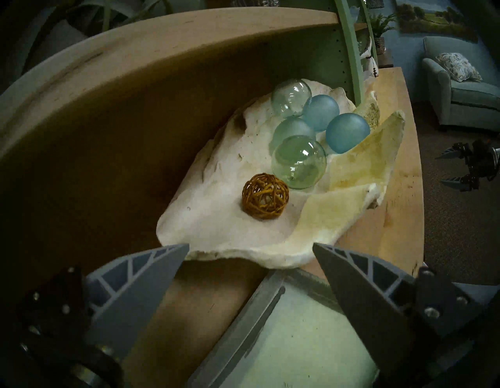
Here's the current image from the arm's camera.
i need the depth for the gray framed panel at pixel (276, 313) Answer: 272 millimetres.
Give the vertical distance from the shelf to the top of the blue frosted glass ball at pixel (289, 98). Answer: 222 millimetres.
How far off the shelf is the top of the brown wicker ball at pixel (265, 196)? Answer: 149 millimetres.
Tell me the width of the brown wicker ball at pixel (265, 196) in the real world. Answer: 72 millimetres.
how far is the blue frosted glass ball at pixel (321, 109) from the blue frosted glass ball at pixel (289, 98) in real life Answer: 87 millimetres.
